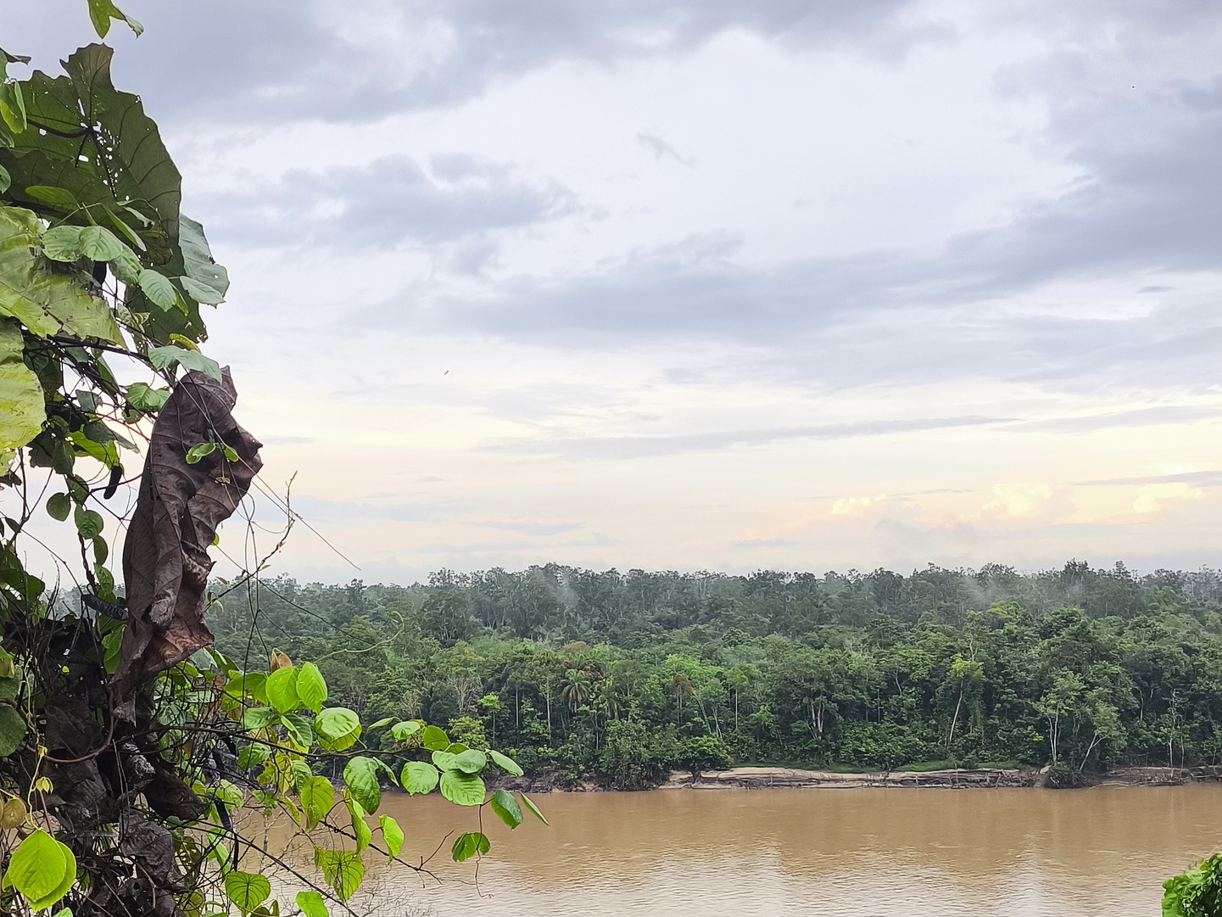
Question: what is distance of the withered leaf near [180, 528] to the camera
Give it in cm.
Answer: Around 174.2 centimetres

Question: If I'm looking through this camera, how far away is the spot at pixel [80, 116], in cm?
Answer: Around 177.9 centimetres

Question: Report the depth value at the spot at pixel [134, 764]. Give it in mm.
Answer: Around 1809 millimetres

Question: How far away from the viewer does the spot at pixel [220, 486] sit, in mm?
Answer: Around 1762 millimetres

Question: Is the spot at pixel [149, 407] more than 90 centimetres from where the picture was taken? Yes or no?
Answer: Yes

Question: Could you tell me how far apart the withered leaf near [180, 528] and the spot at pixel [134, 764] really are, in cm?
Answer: Around 27.2 centimetres

